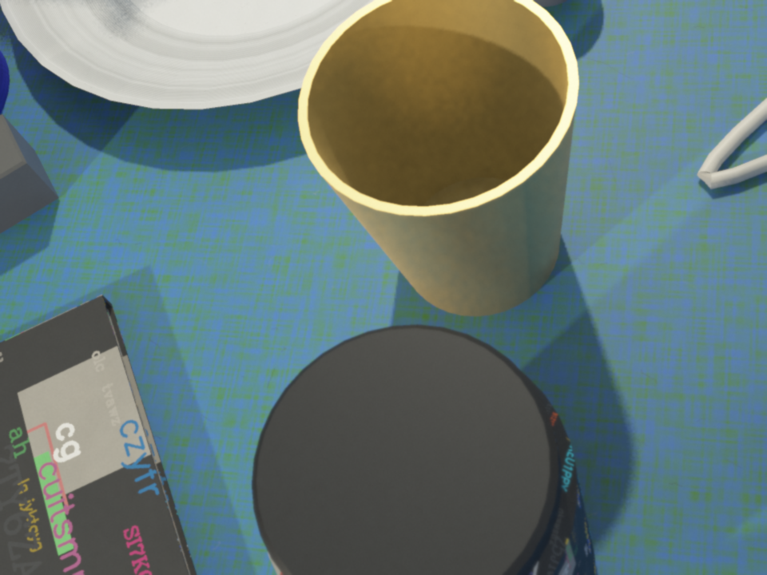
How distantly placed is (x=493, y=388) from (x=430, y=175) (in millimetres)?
180

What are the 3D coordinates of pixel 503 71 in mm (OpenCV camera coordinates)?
(43, -78, 407)

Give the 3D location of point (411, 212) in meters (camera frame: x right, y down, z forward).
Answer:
(0.008, -0.023, 0.346)

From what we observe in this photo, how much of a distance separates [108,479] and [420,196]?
16.7 centimetres

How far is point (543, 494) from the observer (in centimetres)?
27.7

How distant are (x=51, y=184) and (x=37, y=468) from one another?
13.9 cm

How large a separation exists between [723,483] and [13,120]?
0.362 m

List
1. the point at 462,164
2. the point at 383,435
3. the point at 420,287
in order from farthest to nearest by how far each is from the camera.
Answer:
the point at 462,164, the point at 420,287, the point at 383,435

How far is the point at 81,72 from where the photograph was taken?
1.690ft

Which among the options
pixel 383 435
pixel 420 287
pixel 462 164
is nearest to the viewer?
pixel 383 435

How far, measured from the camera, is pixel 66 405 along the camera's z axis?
1.484 feet

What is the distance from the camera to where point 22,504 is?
43.7 cm

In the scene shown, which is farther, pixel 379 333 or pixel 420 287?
pixel 420 287

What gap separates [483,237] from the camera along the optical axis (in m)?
0.367

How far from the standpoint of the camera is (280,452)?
297 millimetres

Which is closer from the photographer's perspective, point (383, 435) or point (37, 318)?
point (383, 435)

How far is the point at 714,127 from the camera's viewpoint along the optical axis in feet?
1.498

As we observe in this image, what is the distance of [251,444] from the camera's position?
43.9cm

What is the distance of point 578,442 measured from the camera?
1.350ft

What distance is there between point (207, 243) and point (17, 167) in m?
0.088

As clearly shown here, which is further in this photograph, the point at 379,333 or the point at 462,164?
the point at 462,164

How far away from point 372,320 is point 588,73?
0.143 m

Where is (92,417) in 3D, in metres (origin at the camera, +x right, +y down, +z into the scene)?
(-0.116, 0.052, 0.447)
